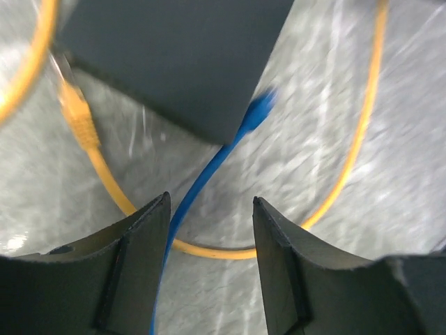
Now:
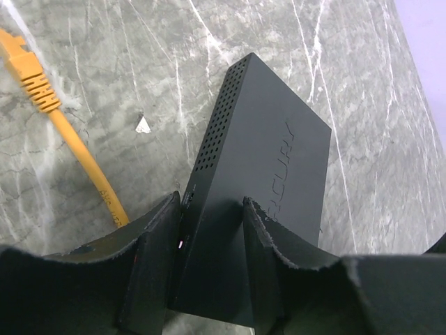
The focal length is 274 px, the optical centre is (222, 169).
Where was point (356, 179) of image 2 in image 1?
[351, 57]
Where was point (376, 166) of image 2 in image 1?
[387, 63]
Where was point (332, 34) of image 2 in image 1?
out of view
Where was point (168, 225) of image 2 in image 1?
on the gripper
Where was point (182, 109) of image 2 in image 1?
out of view
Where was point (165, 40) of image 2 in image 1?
out of view
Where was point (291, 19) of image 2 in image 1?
out of view
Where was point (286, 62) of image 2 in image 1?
out of view
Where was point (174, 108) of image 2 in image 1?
out of view
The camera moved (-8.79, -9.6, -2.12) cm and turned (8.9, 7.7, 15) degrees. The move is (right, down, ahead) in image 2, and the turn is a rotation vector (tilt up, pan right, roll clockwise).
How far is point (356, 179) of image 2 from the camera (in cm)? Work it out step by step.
In image 1: (351, 57)
Lens distortion: small
Corrected for the turn = (351, 57) rotated by (-8.9, -7.7, -15) degrees = (279, 86)
Parallax in y = 86 - 179 = -93 px
Pixels from centre = 86 - 169 = -83 px
Depth = (focal length · move down - pixels from centre · move ahead) / parallax = (274 · (-9.6) - (-83) · (-2.12)) / (-93) = (-2630.4 - 175.96) / (-93) = -2806.36 / (-93) = 30.2 cm
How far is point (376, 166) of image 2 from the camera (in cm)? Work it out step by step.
In image 1: (387, 63)
Lens distortion: small
Corrected for the turn = (387, 63) rotated by (-8.9, -7.7, -15) degrees = (310, 84)
Parallax in y = 84 - 166 = -82 px
Pixels from centre = 84 - 169 = -85 px
Depth = (focal length · move down - pixels from centre · move ahead) / parallax = (274 · (-9.6) - (-85) · (-2.12)) / (-82) = (-2630.4 - 180.2) / (-82) = -2810.6 / (-82) = 34.3 cm
